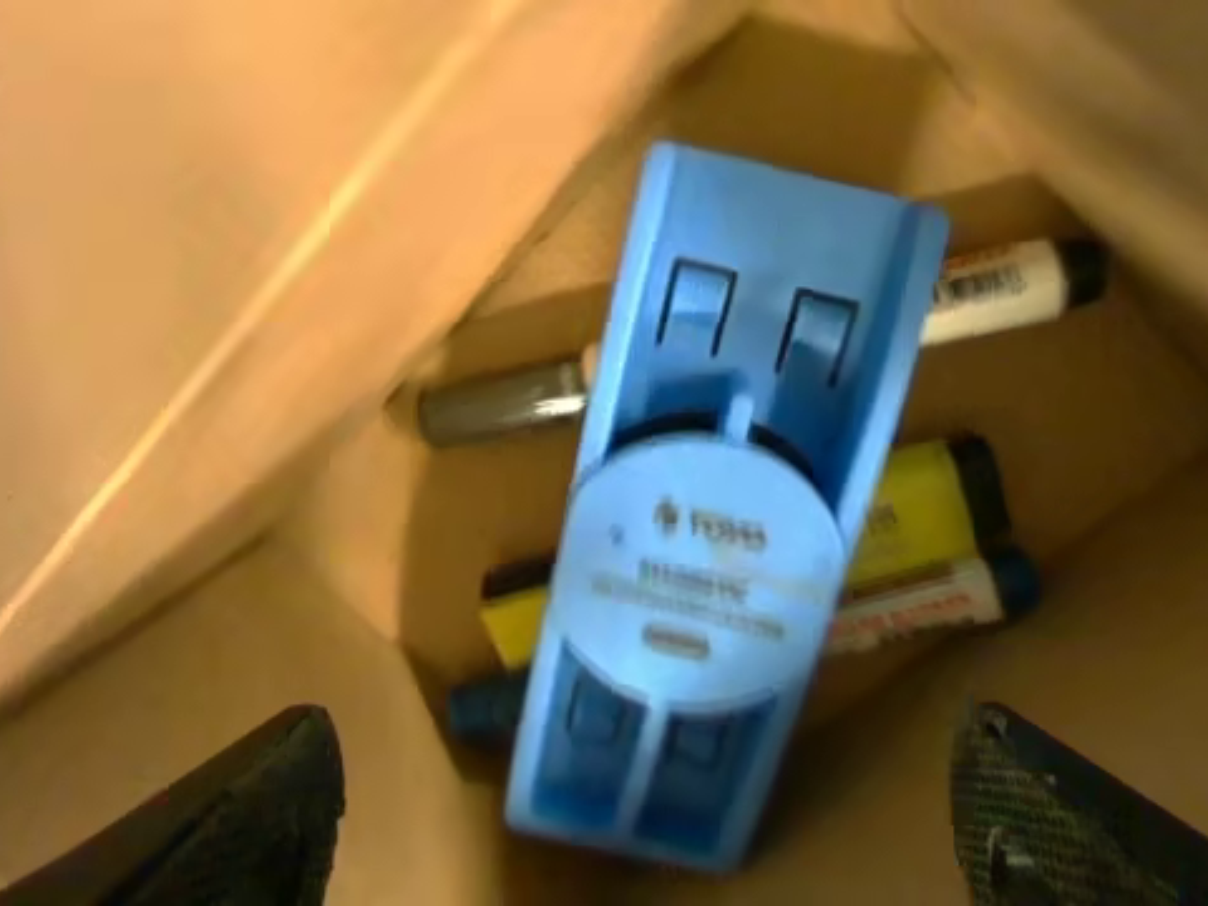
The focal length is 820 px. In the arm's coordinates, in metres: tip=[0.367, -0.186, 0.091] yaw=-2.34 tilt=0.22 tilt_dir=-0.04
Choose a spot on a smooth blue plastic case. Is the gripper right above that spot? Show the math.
Smooth blue plastic case: pixel (715, 580)
Spot straight below the gripper: (693, 557)
Error right in the picture ≈ 0.004 m
Error up in the picture ≈ -0.004 m
Picture right, in the arm's axes = (cos(yaw), sin(yaw)) = (cos(-2.34), sin(-2.34)) = (-0.696, -0.718)
Picture up, in the arm's axes = (-sin(yaw), cos(yaw)) = (0.718, -0.696)
Move = error right × picture right + error up × picture up = 0.004 × (-0.696, -0.718) + (-0.004) × (0.718, -0.696) = (-0.006, 0.000) m
New position = tip + move = (0.367, -0.186) + (-0.006, 0.000) = (0.361, -0.186) m
Length of the move = √((-0.006)² + 0.000²) = 0.006 m
Lined up (within 0.02 m)? 0.006 < 0.02, so yes
